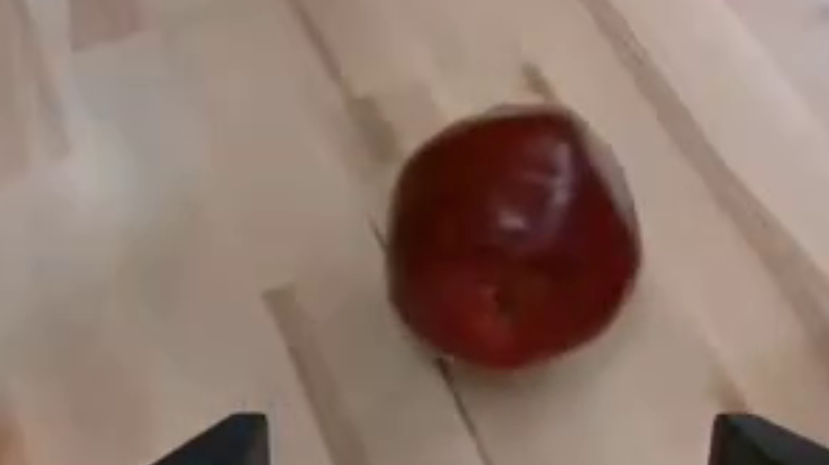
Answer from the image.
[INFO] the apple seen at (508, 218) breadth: 0.074 meters
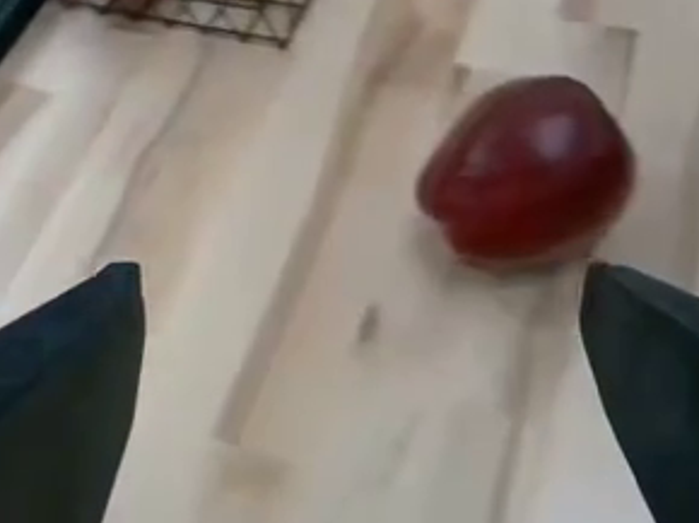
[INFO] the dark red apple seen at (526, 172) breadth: 0.080 meters
